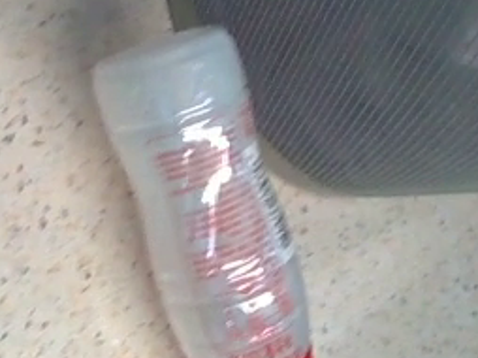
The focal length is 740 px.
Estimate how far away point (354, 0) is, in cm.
25.4
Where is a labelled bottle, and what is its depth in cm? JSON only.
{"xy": [174, 106], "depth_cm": 25.2}
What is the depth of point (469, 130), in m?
0.250
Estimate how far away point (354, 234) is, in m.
0.377
